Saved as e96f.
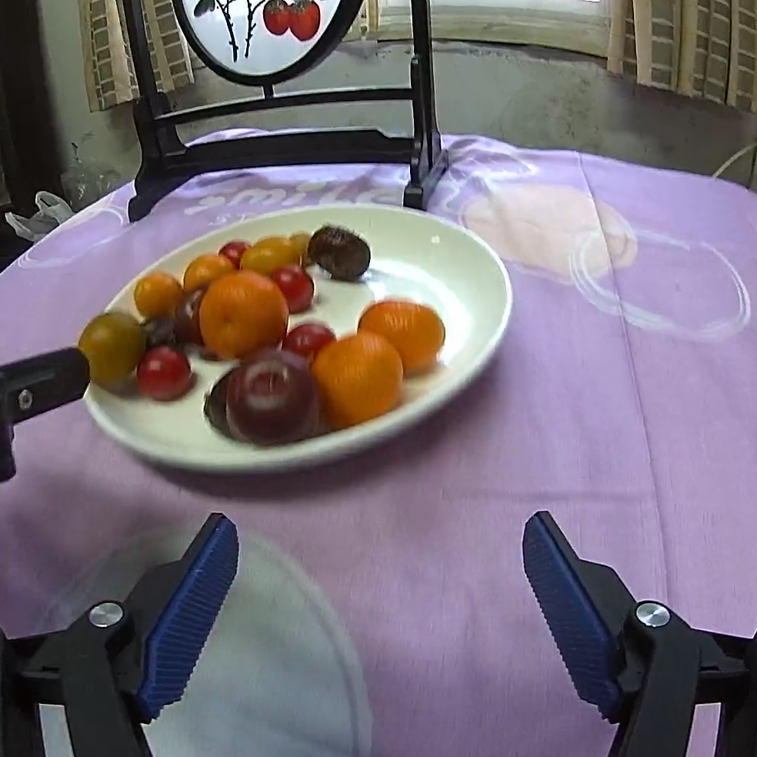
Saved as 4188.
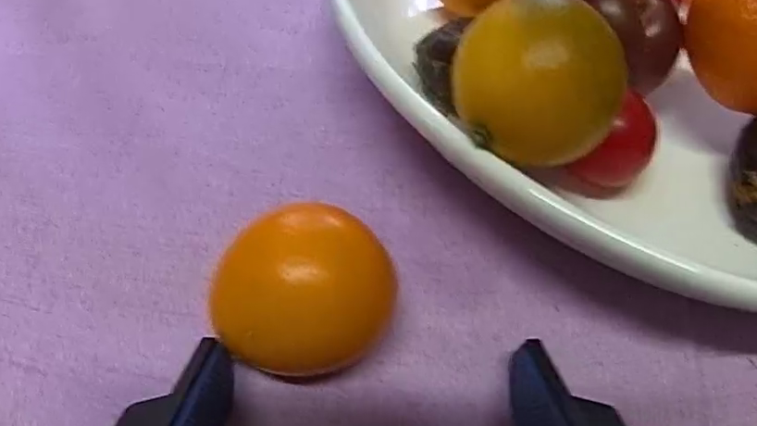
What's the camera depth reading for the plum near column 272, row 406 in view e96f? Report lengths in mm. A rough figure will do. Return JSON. {"value_mm": 167}
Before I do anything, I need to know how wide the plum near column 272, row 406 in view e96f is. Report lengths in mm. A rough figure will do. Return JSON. {"value_mm": 36}
